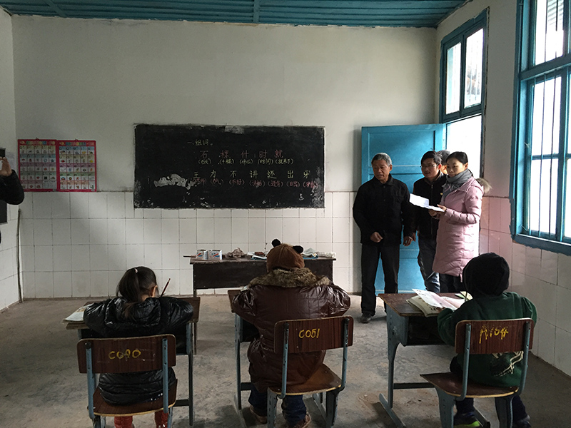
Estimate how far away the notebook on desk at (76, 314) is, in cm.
227.3
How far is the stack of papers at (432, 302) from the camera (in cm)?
244.1
